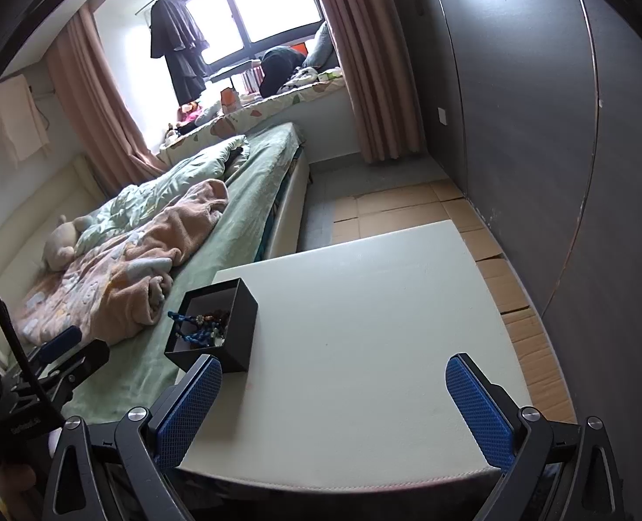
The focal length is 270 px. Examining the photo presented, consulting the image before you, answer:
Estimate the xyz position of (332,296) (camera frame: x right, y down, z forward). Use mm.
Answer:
(15, 50, 372)

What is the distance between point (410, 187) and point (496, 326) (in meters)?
1.29

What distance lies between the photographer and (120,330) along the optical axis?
427 millimetres

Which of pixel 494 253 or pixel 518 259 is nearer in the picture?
pixel 518 259

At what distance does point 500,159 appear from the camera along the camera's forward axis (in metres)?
0.73

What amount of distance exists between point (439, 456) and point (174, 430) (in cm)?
22.3

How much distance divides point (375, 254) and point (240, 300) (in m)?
0.21

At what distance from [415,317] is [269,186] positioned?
2.596ft

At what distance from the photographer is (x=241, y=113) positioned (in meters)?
1.62

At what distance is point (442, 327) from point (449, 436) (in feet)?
0.41

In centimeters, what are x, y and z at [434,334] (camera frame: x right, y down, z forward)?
(12.6, 8.2, 27.5)

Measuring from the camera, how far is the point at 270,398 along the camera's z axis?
279mm

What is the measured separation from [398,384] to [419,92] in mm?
1780

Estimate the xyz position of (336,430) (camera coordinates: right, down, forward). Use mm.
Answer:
(14, 168, 230)

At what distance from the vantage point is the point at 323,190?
5.525 feet

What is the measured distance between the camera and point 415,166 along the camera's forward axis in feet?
5.22

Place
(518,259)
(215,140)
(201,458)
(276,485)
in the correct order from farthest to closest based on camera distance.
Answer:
1. (215,140)
2. (518,259)
3. (201,458)
4. (276,485)

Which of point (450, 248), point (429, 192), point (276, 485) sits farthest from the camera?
point (429, 192)

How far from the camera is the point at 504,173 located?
73.2 cm

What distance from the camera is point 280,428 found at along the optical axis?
247 millimetres

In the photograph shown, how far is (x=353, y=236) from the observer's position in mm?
1230

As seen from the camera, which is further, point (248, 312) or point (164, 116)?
point (164, 116)

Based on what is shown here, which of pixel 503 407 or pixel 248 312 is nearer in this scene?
pixel 503 407
